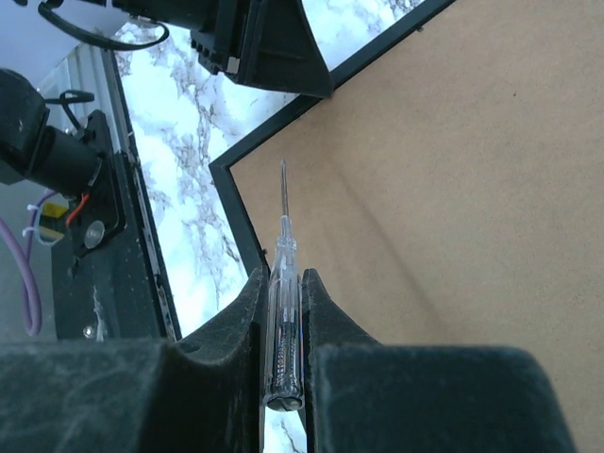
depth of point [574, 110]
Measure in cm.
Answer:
21.6 centimetres.
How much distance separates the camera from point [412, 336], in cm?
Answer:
21.4 centimetres.
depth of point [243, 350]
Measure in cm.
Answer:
7.1 centimetres.
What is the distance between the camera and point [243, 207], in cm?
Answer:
30.3 centimetres.
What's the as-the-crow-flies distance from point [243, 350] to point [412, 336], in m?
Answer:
0.166 metres.
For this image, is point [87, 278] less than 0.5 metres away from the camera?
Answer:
Yes.
